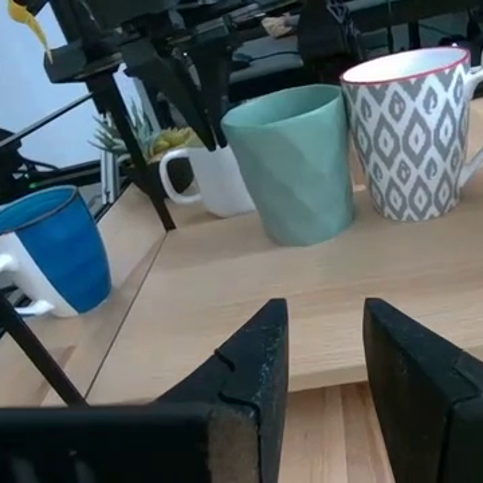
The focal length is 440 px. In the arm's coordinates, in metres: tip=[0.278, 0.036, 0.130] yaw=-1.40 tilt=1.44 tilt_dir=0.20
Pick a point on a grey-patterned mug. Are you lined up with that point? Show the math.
Grey-patterned mug: pixel (421, 134)
Going straight down, the gripper lands: below the picture
Gap right in the picture ≈ 0.072 m
Gap up in the picture ≈ 0.192 m
Picture right, in the arm's axes = (cos(yaw), sin(yaw)) = (cos(-1.40), sin(-1.40)) = (0.170, -0.985)
Picture up, in the arm's axes = (-sin(yaw), cos(yaw)) = (0.985, 0.170)
Move = gap right × picture right + gap up × picture up = 0.072 × (0.170, -0.985) + 0.192 × (0.985, 0.170) = (0.201, -0.038) m
Goal = tip + move = (0.278, 0.036) + (0.201, -0.038) = (0.479, -0.002) m
Distance to move = √(0.201² + (-0.038)²) = 0.205 m
Lined up (within 0.02 m)? 0.205 ≥ 0.02, so no
